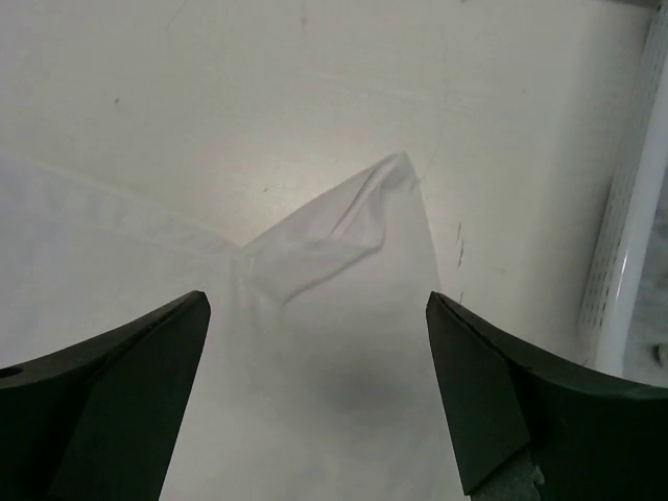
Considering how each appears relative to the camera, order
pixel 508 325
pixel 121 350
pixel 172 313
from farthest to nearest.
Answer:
pixel 508 325, pixel 172 313, pixel 121 350

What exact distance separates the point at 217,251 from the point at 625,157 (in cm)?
30.4

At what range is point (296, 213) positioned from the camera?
1.096 feet

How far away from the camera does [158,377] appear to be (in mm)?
108

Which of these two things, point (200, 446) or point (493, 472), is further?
point (200, 446)

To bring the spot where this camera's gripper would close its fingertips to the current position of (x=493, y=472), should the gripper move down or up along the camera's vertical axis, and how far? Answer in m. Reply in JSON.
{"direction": "down", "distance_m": 0.032}

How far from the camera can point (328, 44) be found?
338 mm

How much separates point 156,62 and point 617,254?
1.218 feet

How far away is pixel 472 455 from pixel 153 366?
85 millimetres

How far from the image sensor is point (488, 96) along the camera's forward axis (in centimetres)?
32.9

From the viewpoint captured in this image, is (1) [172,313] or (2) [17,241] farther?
(2) [17,241]

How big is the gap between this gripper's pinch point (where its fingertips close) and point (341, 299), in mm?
182

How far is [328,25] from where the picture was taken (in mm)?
339

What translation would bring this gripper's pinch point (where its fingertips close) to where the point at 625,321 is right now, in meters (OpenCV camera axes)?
(0.165, 0.019, 0.071)

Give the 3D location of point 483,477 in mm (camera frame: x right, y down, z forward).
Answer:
(35, 52, 96)

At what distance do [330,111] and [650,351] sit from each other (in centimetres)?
29.7

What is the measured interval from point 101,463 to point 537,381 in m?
0.09

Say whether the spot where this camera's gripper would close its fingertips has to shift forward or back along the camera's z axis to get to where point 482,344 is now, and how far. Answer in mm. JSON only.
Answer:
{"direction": "back", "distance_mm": 53}

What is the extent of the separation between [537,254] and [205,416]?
299 mm

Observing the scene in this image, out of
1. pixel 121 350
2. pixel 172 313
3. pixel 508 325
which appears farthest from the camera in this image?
pixel 508 325

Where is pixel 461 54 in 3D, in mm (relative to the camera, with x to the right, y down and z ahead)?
(104, -165, 332)

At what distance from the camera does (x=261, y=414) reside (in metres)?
0.33

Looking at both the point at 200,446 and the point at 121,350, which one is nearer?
the point at 121,350

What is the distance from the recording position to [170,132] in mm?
342

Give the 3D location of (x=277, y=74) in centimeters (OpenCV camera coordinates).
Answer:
(-4.8, -15.2, 33.9)

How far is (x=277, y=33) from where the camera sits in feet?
1.12

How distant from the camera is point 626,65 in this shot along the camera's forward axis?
32.4cm
